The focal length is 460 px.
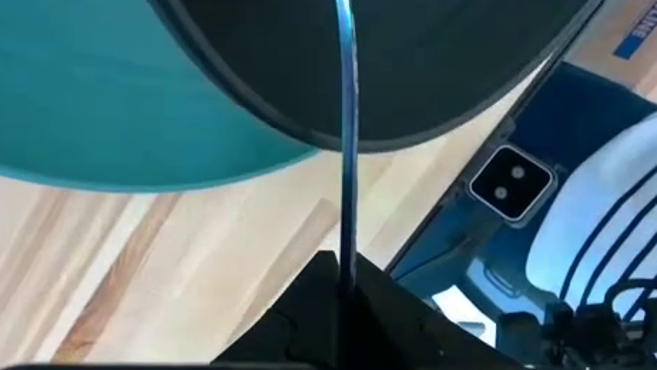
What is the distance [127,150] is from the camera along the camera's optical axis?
12.6cm

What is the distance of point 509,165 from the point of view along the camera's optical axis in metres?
0.371

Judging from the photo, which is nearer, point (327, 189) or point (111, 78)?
point (111, 78)

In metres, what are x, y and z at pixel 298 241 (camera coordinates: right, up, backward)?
(-0.017, -0.031, -0.254)

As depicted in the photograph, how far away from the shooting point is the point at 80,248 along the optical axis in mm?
160

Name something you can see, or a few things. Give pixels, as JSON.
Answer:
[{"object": "thin metal utensil", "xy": [349, 106]}]

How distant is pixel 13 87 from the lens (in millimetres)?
107

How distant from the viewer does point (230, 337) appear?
268mm

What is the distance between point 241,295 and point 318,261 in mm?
162

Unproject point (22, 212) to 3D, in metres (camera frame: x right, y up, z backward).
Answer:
(-0.096, -0.009, -0.138)

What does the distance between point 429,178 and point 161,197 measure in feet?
0.641

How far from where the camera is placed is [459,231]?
37.7 cm

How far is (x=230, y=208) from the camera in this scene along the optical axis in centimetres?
20.2

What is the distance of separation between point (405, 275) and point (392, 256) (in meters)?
0.036

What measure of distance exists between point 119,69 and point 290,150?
0.194ft

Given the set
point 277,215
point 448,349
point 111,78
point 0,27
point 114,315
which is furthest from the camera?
point 277,215

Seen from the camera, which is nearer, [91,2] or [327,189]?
[91,2]

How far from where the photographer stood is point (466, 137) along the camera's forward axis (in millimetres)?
317
